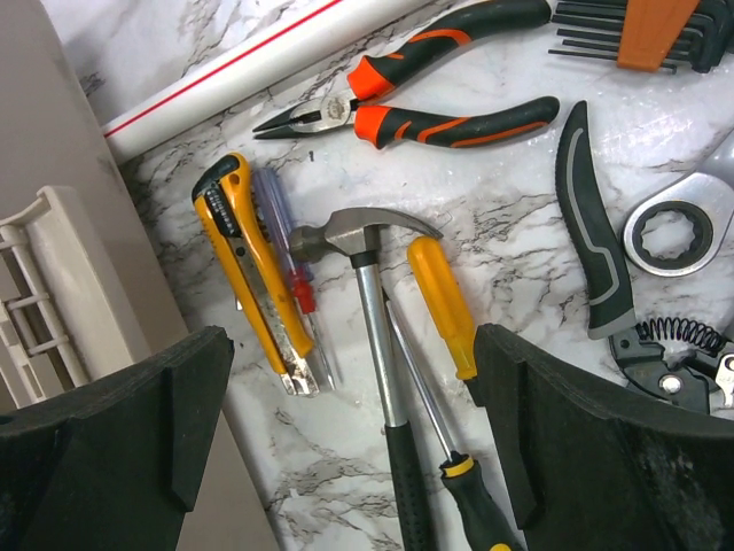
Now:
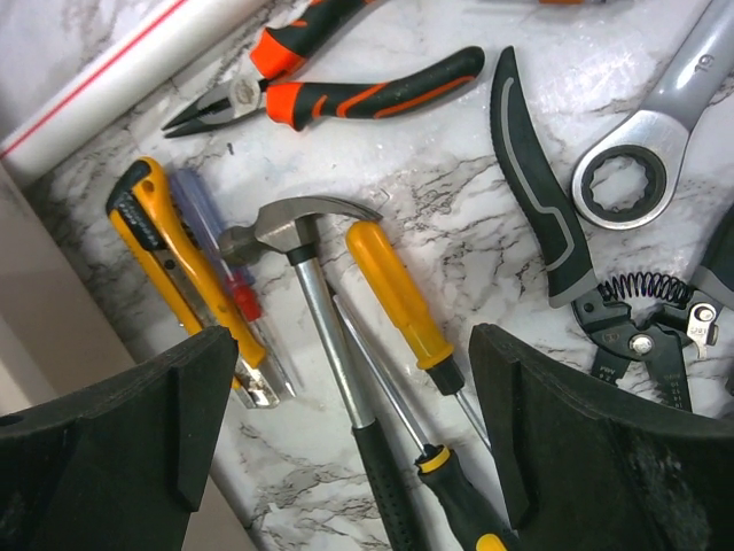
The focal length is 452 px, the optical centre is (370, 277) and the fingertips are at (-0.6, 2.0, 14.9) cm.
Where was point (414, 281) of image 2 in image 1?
[463, 298]
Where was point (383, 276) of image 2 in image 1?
[438, 288]
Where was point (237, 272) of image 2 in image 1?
[300, 267]
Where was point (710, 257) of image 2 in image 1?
out of view
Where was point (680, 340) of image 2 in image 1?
[708, 385]
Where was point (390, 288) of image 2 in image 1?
[442, 301]
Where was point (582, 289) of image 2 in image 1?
[620, 326]
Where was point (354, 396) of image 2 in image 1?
[392, 396]
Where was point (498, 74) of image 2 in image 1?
[569, 123]
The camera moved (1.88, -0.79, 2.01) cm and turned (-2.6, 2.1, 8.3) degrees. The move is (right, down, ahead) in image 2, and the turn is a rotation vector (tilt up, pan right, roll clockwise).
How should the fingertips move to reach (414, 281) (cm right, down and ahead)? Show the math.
Match in image 1: (463, 298)
Lens distortion: small
Corrected for the turn = (463, 298) rotated by (2.6, -2.1, -8.3) degrees = (446, 265)
Disparity in x = 446 - 414 = 32 px
Pixels from centre = 446 - 370 = 76 px
Depth = (focal length * move right - pixels from centre * move ahead) / disparity = (452 * 1.88 - 76 * 2.01) / 32 = (849.76 - 152.76) / 32 = 697 / 32 = 21.8 cm
Right of the camera = (x - centre x) * depth / focal length = (414 - 370) * 21.8 / 452 = 2.1 cm
Down from the camera = (y - centre y) * depth / focal length = (281 - 277) * 21.8 / 452 = 0.2 cm
From the fingertips = (right, down, depth) - fingertips = (2.1, 0.2, 21.8) - (-0.6, 2.0, 14.9) = (2.7, -1.8, 6.9) cm
Between the fingers? no
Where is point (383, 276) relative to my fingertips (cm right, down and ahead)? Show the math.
Match in image 1: (438, 288)
Lens distortion: small
Corrected for the turn = (438, 288) rotated by (2.6, -2.1, -8.3) degrees = (421, 259)
Disparity in x = 421 - 383 = 38 px
Pixels from centre = 421 - 370 = 51 px
Depth = (focal length * move right - pixels from centre * move ahead) / disparity = (452 * 1.88 - 51 * 2.01) / 38 = (849.76 - 102.51) / 38 = 747.25 / 38 = 19.7 cm
Right of the camera = (x - centre x) * depth / focal length = (383 - 370) * 19.7 / 452 = 0.6 cm
Down from the camera = (y - centre y) * depth / focal length = (276 - 277) * 19.7 / 452 = 0.0 cm
From the fingertips = (right, down, depth) - fingertips = (0.6, 0.0, 19.7) - (-0.6, 2.0, 14.9) = (1.2, -2.0, 4.8) cm
Between the fingers? no
